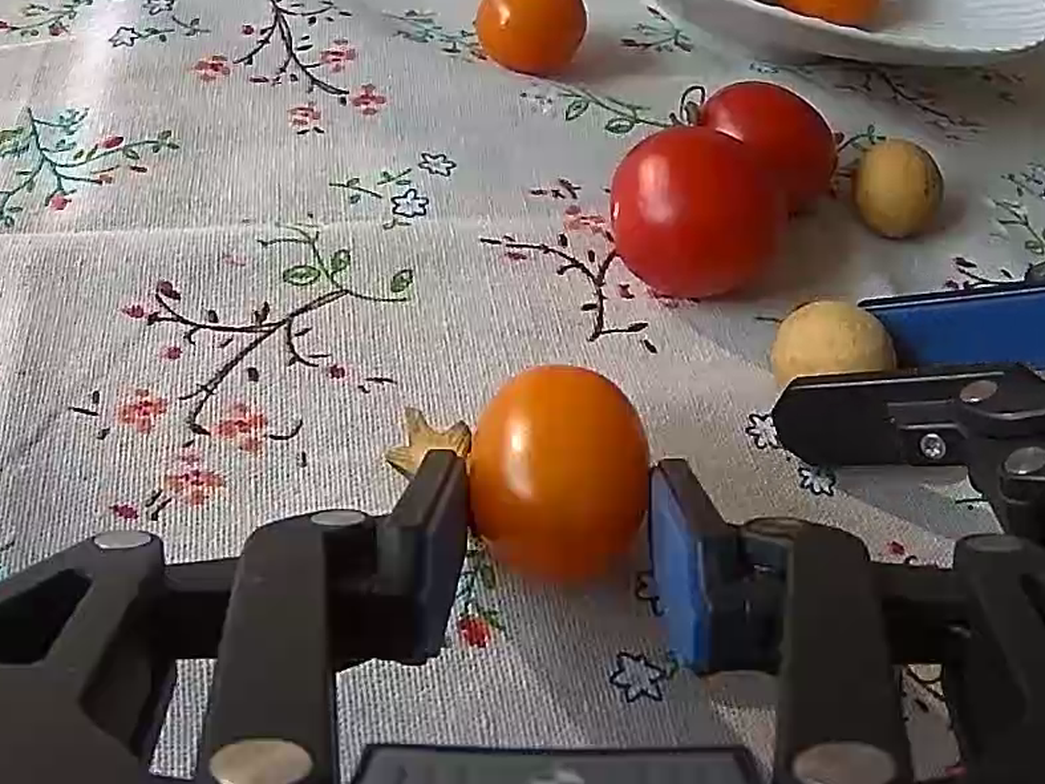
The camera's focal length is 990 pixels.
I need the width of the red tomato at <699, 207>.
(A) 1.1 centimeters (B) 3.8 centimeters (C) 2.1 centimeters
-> (B) 3.8 centimeters
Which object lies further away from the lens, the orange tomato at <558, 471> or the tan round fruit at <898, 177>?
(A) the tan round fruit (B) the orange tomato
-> (A) the tan round fruit
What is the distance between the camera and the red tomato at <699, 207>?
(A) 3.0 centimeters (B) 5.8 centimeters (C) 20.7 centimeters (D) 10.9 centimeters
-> (C) 20.7 centimeters
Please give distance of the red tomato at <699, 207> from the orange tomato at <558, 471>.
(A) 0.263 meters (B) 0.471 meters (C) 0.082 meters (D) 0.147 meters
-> (C) 0.082 meters
